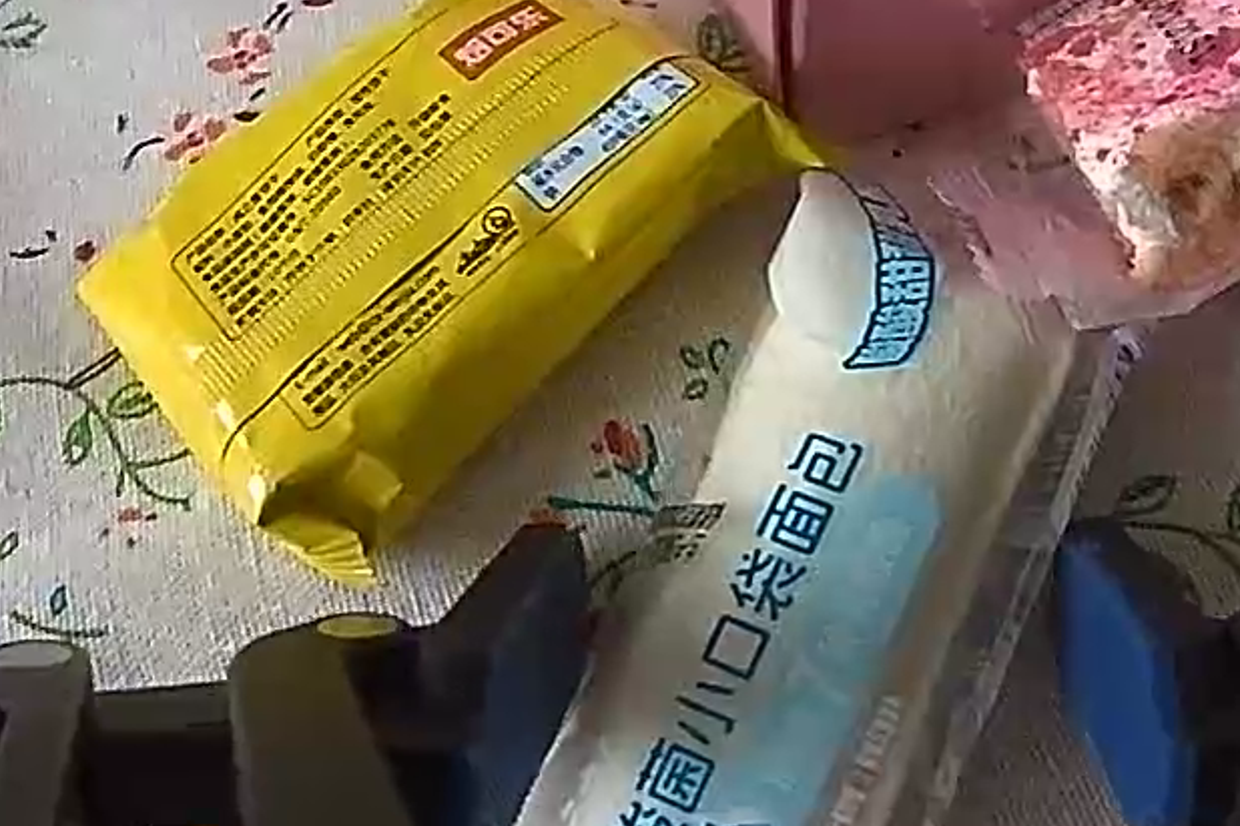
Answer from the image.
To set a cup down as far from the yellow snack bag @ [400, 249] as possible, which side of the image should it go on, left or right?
Right.

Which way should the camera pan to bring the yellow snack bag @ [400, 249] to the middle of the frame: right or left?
Left.

